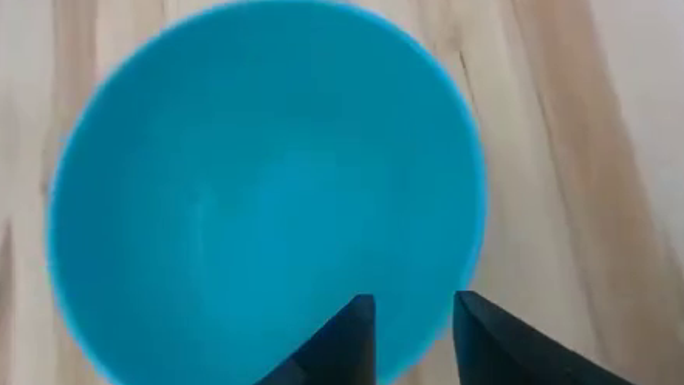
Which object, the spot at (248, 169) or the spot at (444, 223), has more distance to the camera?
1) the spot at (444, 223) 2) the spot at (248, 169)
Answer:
2
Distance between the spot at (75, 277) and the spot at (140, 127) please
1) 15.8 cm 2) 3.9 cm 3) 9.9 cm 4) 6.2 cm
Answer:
4
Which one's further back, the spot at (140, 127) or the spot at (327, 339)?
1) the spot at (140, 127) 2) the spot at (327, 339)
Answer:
1
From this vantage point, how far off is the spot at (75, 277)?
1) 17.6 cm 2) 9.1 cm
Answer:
1
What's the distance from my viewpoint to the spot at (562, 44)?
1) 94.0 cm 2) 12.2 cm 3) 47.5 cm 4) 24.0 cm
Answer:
4
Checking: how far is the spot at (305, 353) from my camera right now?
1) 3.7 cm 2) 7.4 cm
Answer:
2
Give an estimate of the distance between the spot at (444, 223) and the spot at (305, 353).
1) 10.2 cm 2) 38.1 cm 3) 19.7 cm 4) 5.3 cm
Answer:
1
